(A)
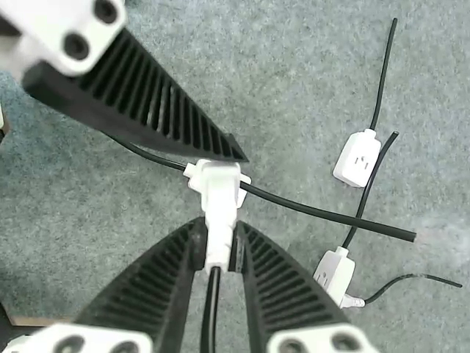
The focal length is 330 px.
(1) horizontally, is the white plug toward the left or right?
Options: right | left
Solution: right
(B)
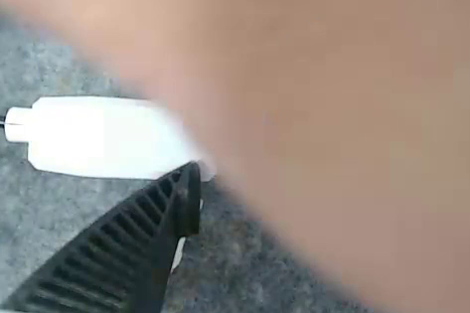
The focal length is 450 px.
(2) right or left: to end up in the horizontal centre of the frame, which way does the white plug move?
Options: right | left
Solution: right
